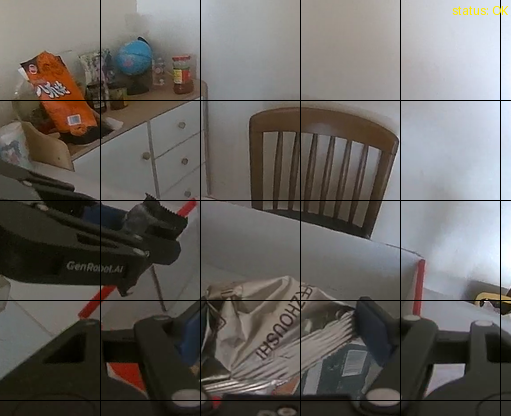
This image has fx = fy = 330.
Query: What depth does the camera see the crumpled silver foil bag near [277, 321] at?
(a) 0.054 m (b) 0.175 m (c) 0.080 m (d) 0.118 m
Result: d
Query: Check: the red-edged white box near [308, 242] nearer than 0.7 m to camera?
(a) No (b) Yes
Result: b
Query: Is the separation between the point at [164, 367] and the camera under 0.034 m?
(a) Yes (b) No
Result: b
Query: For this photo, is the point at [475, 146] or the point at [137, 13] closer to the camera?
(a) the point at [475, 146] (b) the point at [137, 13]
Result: a
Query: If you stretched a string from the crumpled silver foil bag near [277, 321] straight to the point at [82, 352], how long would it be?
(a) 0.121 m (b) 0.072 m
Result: b
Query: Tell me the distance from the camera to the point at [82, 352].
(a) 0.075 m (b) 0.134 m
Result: a
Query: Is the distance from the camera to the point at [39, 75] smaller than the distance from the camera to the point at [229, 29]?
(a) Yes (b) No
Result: a
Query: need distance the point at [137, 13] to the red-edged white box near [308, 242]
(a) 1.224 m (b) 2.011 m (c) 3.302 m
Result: a
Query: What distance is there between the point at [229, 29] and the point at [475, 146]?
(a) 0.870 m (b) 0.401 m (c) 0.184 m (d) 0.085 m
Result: a
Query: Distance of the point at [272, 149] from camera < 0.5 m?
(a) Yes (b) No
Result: b
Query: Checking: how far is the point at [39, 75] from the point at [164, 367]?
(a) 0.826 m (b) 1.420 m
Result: a
